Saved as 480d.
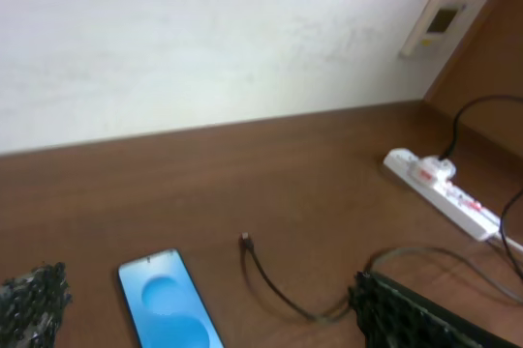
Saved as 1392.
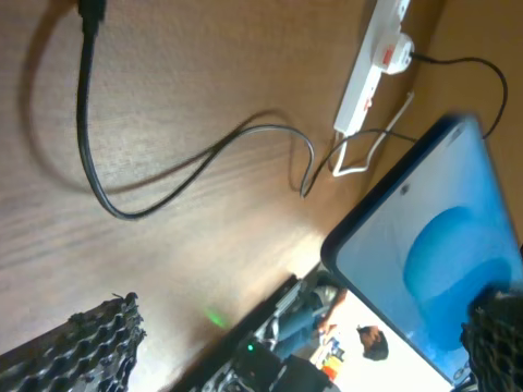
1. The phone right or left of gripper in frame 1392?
right
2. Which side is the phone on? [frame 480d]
left
